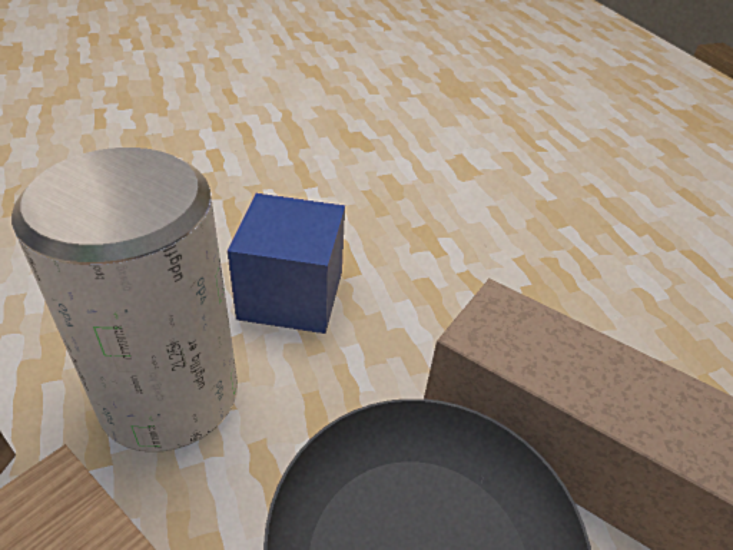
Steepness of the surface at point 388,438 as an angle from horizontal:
51 degrees
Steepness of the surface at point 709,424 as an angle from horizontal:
0 degrees
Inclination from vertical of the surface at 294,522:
39 degrees
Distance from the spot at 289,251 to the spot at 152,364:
9.6 centimeters
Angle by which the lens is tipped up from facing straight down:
47 degrees
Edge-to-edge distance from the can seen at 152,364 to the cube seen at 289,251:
2.4 centimeters
